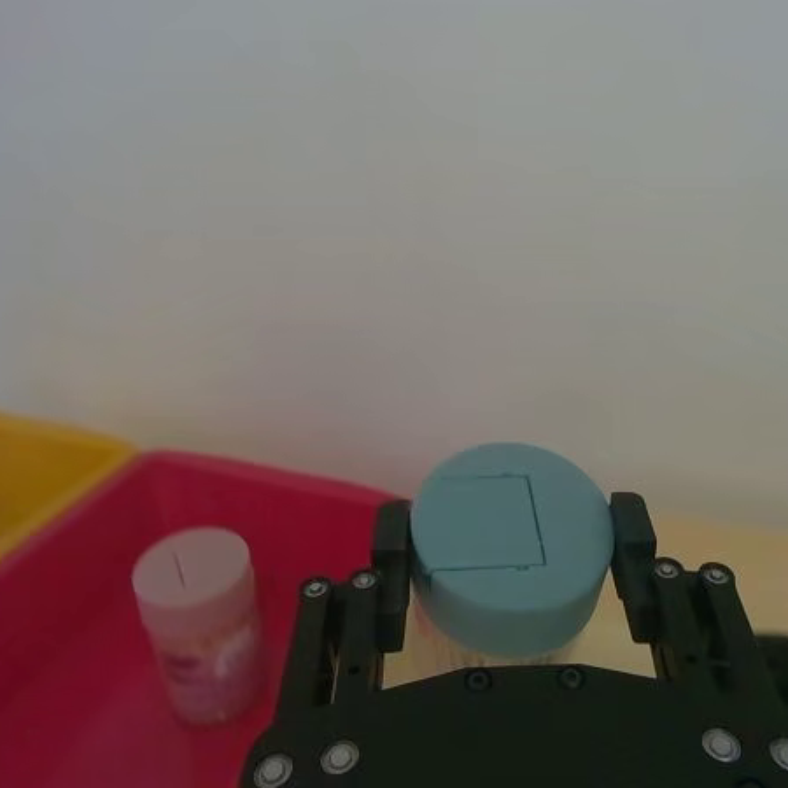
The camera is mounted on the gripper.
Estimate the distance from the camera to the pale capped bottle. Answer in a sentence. The distance between the camera and the pale capped bottle comes out to 29.5 centimeters.
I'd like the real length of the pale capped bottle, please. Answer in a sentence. The length of the pale capped bottle is about 9.2 centimeters.
